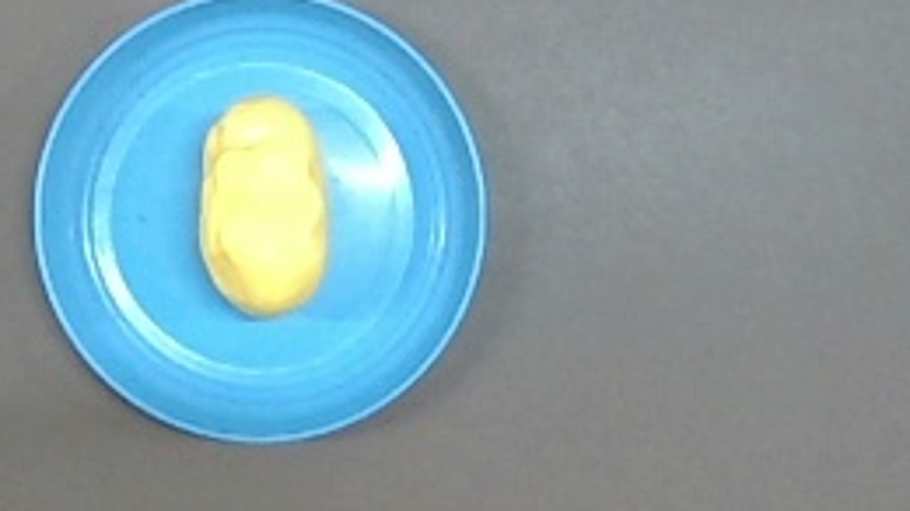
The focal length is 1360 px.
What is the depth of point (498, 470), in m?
0.616
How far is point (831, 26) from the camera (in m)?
0.600
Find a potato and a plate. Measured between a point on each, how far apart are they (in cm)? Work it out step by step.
Potato: at (257, 204), depth: about 55.8 cm
Plate: at (404, 288), depth: about 60.1 cm
Difference across the image: about 7.2 cm
Depth difference = 60.1 - 55.8 = 4.3 cm
Distance = sqrt(difference across the image^2 + depth difference^2) = sqrt(7.2^2 + 4.3^2) = 8.4 cm
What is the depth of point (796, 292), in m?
0.607
